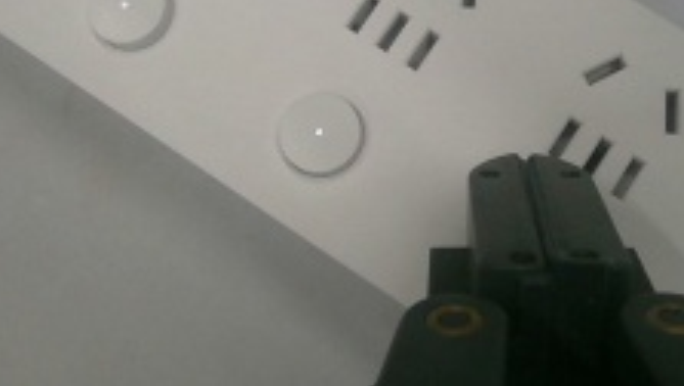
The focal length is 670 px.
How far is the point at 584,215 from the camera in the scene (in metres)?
0.08

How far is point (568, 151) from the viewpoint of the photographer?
10.9 centimetres

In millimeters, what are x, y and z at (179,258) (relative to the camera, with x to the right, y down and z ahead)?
(-34, 14, 153)

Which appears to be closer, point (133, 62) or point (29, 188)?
point (133, 62)

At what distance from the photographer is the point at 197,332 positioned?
151mm

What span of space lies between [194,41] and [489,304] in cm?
7.8

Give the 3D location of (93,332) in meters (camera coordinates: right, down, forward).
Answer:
(-0.052, 0.030, 0.155)

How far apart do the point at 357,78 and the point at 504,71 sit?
2.6cm

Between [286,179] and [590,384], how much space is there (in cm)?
6.3

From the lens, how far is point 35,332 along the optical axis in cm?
15.7

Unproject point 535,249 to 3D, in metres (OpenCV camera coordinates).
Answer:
(0.022, 0.006, 0.074)

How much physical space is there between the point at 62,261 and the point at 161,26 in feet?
0.21

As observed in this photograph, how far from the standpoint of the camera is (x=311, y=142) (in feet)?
0.38

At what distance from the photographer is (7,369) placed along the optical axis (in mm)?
157

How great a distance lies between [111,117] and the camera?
0.16m

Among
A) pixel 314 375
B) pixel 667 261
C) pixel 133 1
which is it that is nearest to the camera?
pixel 667 261

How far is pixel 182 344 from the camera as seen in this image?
0.495ft

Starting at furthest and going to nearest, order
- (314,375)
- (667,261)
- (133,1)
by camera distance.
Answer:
(314,375) → (133,1) → (667,261)

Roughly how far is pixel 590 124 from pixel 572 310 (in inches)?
1.90

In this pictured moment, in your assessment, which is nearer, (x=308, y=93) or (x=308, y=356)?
(x=308, y=93)

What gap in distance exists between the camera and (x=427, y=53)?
0.12m

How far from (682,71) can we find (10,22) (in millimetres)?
120
